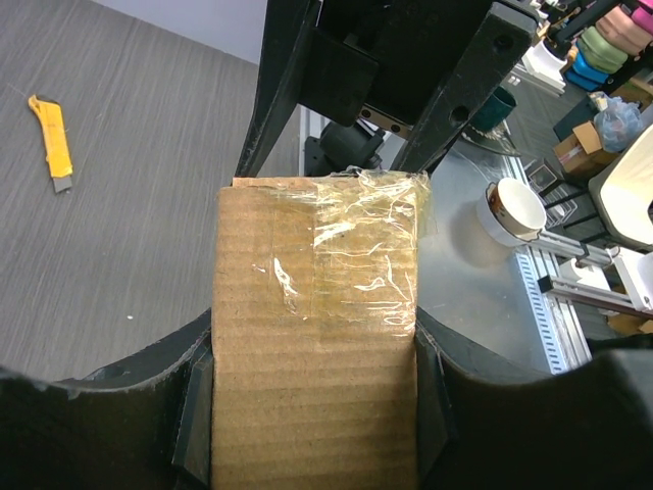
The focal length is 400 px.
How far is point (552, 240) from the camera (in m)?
0.833
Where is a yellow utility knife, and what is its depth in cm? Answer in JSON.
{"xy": [46, 109], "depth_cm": 49.9}
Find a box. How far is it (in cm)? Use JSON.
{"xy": [582, 153], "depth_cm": 285.9}
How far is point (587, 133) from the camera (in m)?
2.866
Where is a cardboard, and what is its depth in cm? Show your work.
Position in the image: (316, 387)
Opposite edges: (212, 333), (413, 333)
Apparent size = 413 - 212 = 201 px
True size ~ 4.7 cm
Depth = focal length * true size / apparent size = 400 * 4.7 / 201 = 9.4 cm
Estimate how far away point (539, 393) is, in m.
0.044
